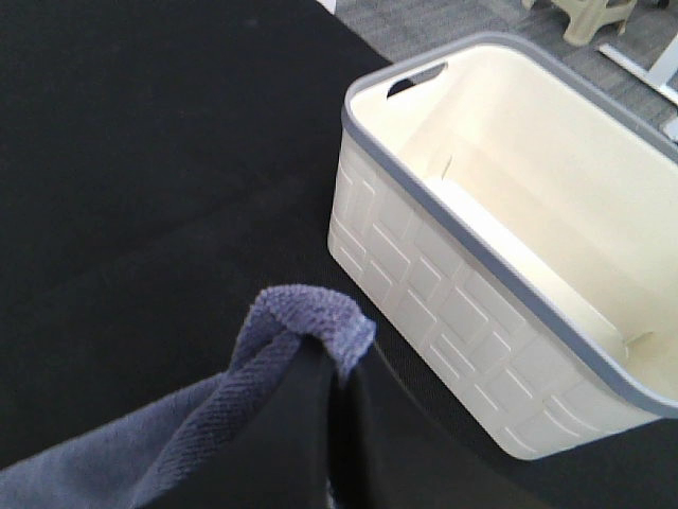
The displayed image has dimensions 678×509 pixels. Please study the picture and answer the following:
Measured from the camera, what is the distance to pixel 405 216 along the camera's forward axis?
0.443 metres

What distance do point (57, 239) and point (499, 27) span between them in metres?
2.326

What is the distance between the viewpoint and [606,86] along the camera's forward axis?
2259 mm

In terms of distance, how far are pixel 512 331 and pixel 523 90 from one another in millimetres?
308

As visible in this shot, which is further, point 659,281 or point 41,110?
point 41,110

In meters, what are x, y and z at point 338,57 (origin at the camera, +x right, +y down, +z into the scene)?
(0.002, -0.274, 0.829)

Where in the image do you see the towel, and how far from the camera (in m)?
[308,319], 0.108 m

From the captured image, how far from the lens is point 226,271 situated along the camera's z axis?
0.558 meters

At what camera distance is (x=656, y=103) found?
2.240m

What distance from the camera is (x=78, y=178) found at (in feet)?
1.968

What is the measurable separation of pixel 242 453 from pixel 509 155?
0.612 meters

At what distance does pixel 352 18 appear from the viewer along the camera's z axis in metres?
2.224

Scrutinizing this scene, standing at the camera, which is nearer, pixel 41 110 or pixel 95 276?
pixel 95 276

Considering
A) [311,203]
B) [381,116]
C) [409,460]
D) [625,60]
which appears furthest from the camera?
[625,60]

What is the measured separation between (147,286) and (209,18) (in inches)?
19.38

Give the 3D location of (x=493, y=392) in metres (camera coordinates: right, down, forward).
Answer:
(0.136, 0.141, 0.459)

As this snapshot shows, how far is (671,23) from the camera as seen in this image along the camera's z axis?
8.979ft

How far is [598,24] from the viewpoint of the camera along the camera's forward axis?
2414 millimetres
